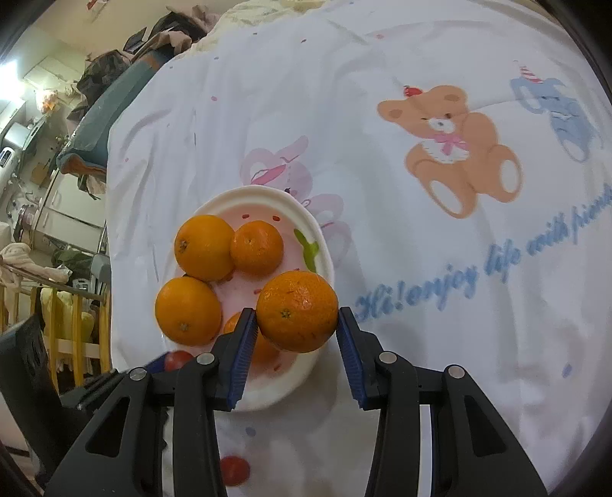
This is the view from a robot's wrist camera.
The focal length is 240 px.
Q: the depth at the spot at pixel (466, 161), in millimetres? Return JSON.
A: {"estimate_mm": 135}
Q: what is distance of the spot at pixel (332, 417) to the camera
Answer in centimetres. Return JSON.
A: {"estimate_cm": 13.6}
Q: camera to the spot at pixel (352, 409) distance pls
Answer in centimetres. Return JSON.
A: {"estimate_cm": 12.7}
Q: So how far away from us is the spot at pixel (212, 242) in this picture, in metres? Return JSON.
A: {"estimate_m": 0.188}
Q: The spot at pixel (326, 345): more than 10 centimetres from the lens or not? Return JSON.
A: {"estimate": true}
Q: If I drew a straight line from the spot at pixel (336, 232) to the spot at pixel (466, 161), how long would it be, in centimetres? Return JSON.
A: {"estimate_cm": 12.0}
